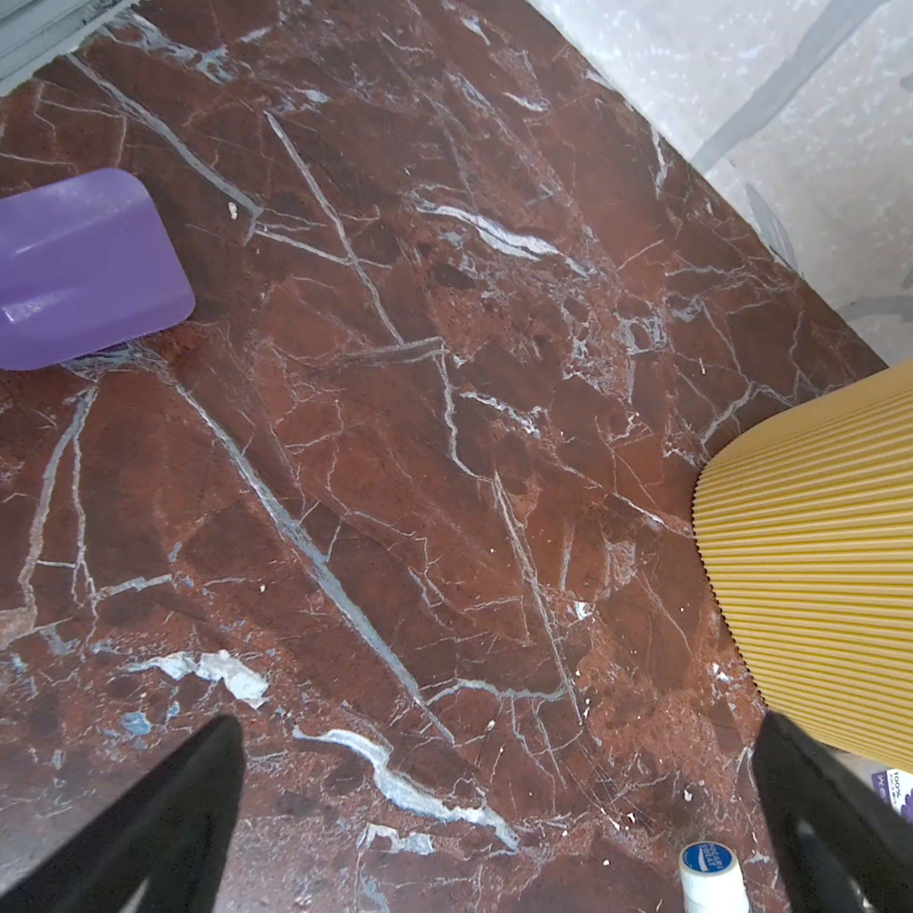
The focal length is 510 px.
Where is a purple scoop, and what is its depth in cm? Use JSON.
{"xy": [61, 277], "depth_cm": 21.5}
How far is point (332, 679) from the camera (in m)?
0.242
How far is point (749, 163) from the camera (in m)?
0.448
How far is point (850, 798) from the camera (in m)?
0.071
